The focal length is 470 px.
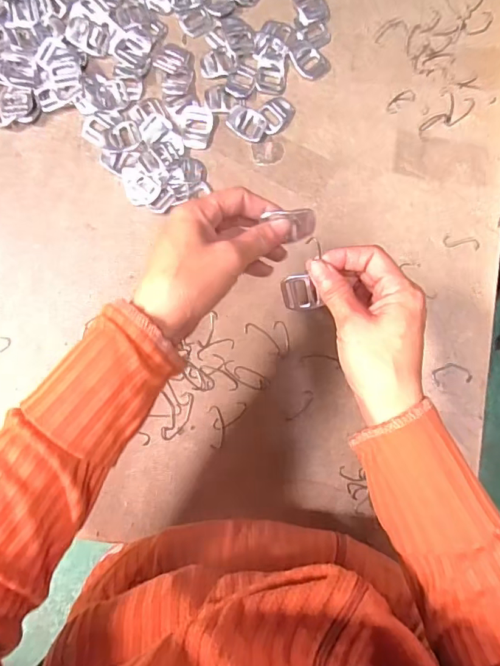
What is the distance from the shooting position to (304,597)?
0.246m

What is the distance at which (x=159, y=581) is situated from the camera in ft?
0.913

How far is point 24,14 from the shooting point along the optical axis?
1.513 feet

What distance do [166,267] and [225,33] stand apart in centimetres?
33.7

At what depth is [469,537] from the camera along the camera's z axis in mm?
269

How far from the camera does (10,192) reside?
45.2cm

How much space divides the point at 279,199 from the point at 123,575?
36.2cm

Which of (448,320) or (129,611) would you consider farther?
(448,320)

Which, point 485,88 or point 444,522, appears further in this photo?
point 485,88

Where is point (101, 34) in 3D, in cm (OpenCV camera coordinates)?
(-14.8, -29.7, 46.8)

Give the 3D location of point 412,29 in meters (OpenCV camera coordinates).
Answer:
(0.173, -0.324, 0.502)

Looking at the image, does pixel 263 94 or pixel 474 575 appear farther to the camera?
pixel 263 94

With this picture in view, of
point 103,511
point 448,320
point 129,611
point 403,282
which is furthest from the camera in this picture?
point 448,320

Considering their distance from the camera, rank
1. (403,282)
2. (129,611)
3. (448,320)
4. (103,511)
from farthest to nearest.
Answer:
(448,320), (103,511), (403,282), (129,611)

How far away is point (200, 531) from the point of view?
14.38 inches

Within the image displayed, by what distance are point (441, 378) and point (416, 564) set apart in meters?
0.224

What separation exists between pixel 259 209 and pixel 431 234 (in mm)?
241

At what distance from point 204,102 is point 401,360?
1.116ft

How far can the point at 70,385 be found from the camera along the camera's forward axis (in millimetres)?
257

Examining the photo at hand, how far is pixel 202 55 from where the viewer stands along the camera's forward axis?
0.477 meters

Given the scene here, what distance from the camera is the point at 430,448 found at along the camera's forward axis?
0.277m

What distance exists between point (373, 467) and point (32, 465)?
0.668 ft

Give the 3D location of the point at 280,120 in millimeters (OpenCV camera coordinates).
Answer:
(31, -215, 477)
